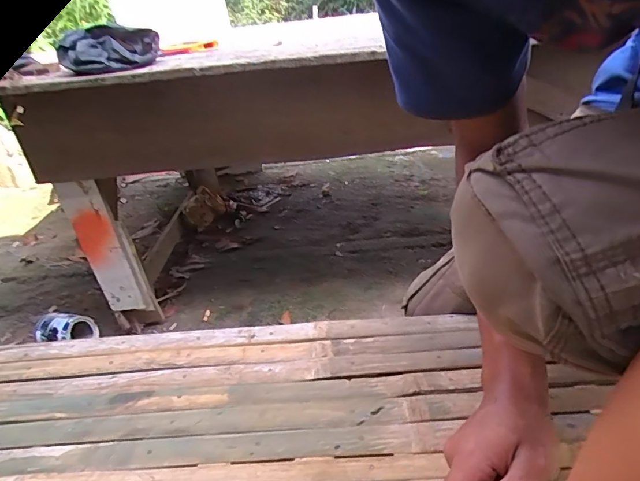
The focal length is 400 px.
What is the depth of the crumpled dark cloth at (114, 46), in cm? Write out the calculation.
Opposite edges: (56, 55), (159, 41)
Real size ≈ 21.5 cm
Apparent size = sqrt((159 - 56)^2 + (55 - 41)^2) = 104 px
Distance = focal length * real size / apparent size = 400 * 21.5 / 104 = 82.7 cm
